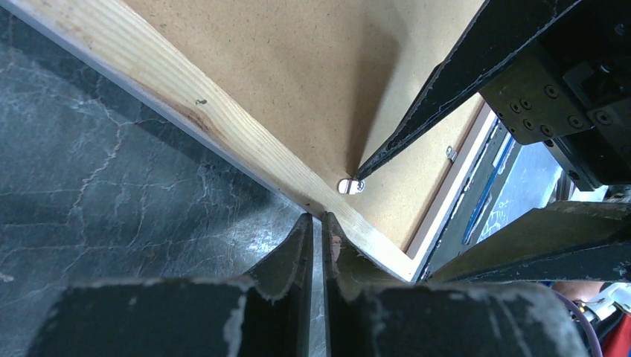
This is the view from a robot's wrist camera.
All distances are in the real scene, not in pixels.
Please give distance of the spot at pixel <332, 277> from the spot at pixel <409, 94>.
140 millimeters
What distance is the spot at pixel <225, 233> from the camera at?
137 millimeters
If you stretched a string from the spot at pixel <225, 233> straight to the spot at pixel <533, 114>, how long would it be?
143 millimeters
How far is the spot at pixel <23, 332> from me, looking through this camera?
95 millimeters
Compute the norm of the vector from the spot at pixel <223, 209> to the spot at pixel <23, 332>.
69 millimeters
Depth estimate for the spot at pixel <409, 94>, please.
186 millimeters
